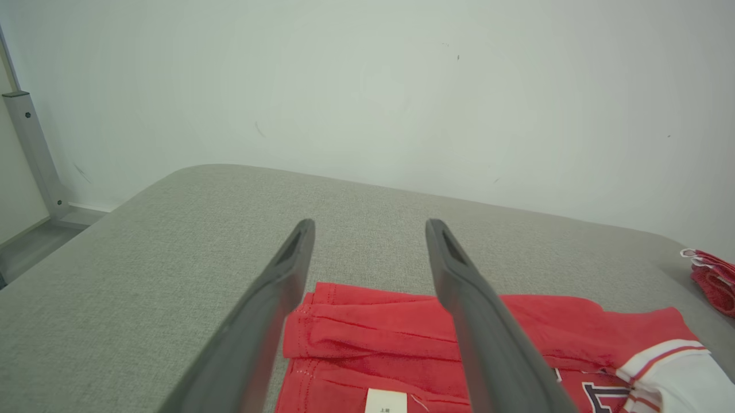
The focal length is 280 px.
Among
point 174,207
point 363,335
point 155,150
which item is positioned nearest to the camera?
point 363,335

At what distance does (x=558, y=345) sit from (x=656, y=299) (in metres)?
0.24

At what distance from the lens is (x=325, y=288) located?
9.56 inches

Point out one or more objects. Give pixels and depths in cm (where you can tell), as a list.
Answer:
- pale wall (368, 85): 58.0 cm
- label (385, 401)
- garment (373, 332): 20.7 cm

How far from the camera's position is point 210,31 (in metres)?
0.54

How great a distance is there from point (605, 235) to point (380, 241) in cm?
44.2

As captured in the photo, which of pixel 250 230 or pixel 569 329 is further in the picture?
pixel 250 230

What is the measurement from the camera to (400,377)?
0.656ft

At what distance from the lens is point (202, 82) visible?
1.899 ft

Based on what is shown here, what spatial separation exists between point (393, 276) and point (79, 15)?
784mm

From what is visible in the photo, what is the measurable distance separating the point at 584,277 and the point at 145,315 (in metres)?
0.47

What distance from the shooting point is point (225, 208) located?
0.35 meters

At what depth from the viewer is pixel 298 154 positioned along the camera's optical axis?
647 mm

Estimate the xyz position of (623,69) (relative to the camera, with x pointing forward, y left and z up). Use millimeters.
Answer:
(562, -552, 274)

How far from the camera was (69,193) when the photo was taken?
2.274ft

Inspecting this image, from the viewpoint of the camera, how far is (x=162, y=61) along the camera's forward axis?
0.56m

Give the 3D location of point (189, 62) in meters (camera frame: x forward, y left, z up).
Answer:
(0.562, 0.358, 0.279)
